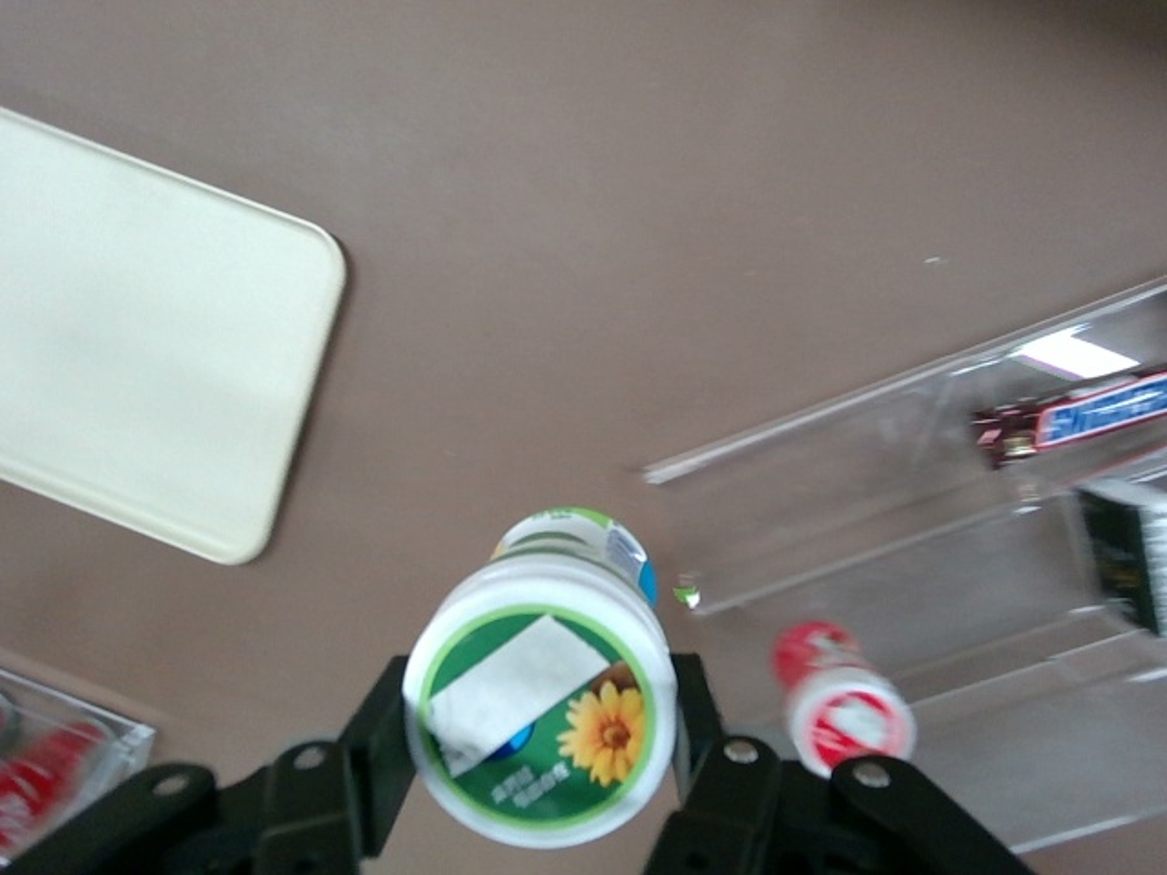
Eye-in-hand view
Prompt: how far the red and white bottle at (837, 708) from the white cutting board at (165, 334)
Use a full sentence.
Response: The estimated distance from the white cutting board at (165, 334) to the red and white bottle at (837, 708) is 52.4 centimetres.

